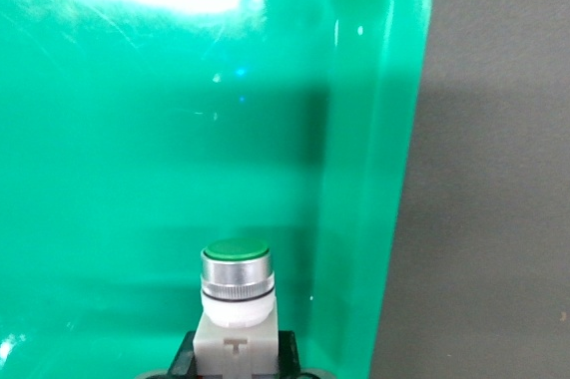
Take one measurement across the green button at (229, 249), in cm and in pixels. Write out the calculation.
True size ~ 2.4 cm
Opposite edges: (205, 249), (268, 249)
Size in pixels = 268 - 205 = 63 px
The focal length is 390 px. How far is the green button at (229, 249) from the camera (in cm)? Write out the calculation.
Depth = focal length * true size / size in pixels = 390 * 2.4 / 63 = 14.9 cm
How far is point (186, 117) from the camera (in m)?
0.159
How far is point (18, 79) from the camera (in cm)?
15.2
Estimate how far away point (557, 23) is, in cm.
14.7
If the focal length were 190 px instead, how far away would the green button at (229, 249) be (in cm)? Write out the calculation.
Depth = focal length * true size / size in pixels = 190 * 2.4 / 63 = 7.2 cm
